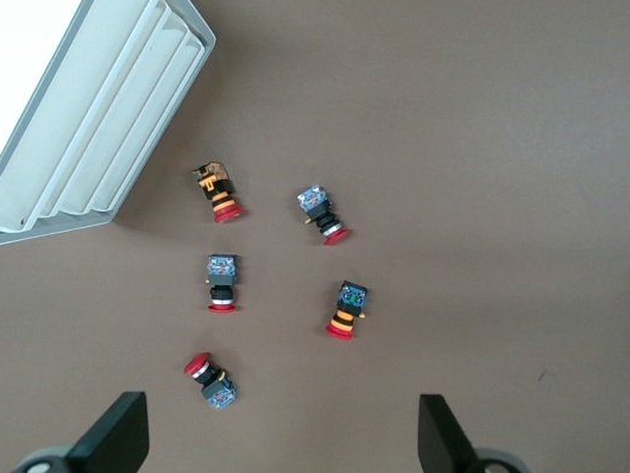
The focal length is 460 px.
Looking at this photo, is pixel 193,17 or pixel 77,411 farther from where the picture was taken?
I'd go with pixel 77,411.
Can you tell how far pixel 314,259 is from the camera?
It's 0.641 metres away.
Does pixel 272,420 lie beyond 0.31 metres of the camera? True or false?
True.
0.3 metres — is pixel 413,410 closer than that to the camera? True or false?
False.
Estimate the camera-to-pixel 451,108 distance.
About 0.616 metres.
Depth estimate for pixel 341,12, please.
The camera is 0.601 metres from pixel 341,12.
